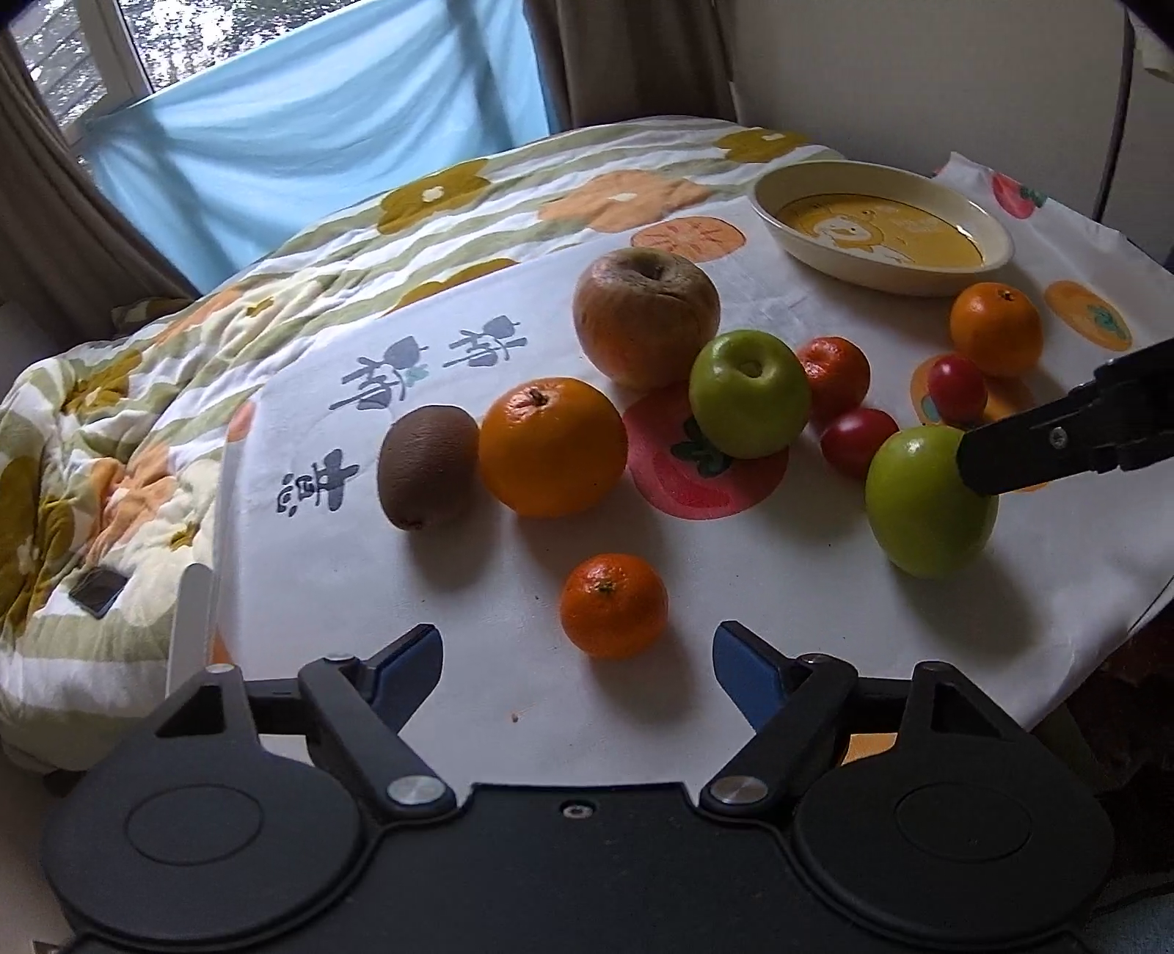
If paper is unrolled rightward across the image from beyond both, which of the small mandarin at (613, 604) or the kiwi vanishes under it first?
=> the kiwi
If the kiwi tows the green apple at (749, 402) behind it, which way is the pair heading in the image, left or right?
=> left
